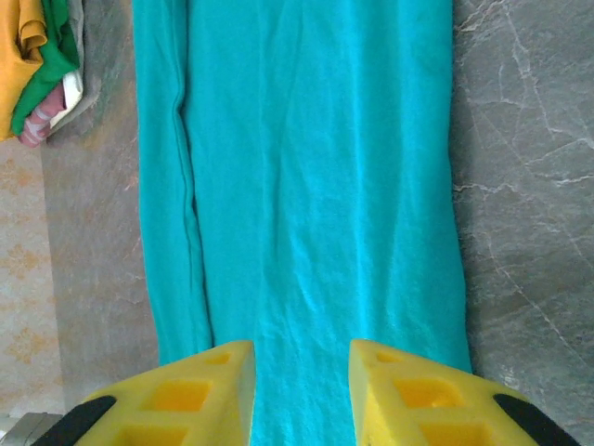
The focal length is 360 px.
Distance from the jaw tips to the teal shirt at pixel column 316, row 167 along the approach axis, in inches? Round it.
3

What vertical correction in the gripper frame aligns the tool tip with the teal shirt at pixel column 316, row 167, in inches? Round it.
1 up

